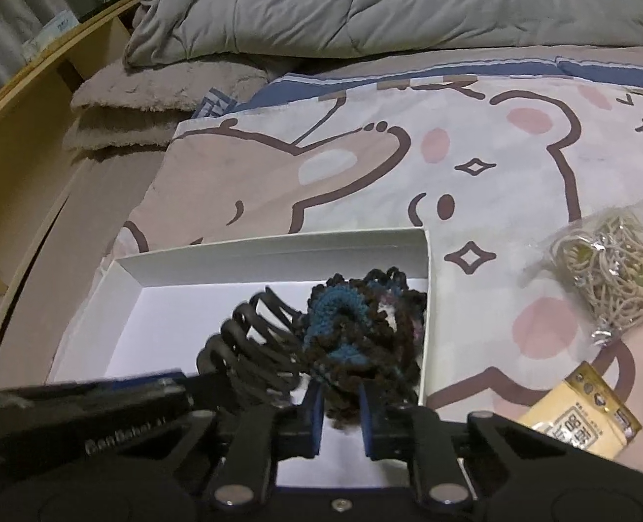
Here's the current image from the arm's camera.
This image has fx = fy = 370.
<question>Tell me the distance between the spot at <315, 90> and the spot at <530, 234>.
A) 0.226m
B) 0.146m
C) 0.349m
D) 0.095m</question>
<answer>C</answer>
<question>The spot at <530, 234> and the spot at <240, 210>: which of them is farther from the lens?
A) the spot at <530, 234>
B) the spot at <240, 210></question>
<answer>B</answer>
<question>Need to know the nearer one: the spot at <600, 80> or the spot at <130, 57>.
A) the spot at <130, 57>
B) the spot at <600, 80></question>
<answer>B</answer>
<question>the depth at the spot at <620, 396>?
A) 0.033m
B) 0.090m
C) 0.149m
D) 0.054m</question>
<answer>C</answer>
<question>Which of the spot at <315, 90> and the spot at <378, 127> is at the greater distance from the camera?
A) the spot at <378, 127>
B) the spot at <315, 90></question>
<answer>B</answer>
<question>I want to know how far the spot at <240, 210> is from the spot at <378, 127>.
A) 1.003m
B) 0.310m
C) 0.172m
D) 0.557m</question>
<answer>C</answer>
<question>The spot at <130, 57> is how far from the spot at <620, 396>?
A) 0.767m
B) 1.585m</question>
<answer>A</answer>
